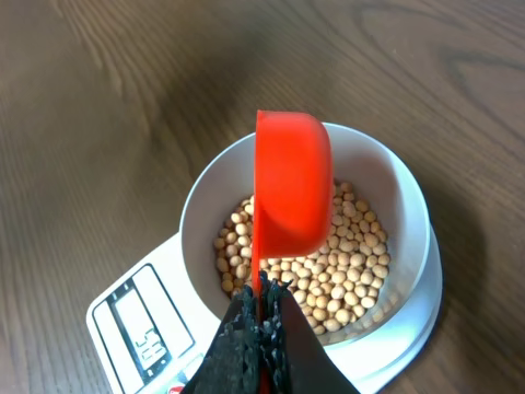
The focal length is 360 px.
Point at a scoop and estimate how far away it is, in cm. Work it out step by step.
Position in the image: (293, 169)
Opposite edges: (254, 203), (330, 205)
Apparent size = √((330 - 254)² + (205 - 203)²) = 76 px
Physical size ≈ 2.9 cm
Distance from the camera = focal length × physical size / apparent size = 360 × 2.9 / 76 = 13.7 cm
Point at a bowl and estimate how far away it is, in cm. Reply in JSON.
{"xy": [369, 165], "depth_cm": 19.3}
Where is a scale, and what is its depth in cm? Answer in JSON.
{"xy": [152, 323], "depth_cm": 23.2}
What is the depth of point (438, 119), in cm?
28.1
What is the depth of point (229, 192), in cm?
21.2
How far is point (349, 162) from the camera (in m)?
0.202
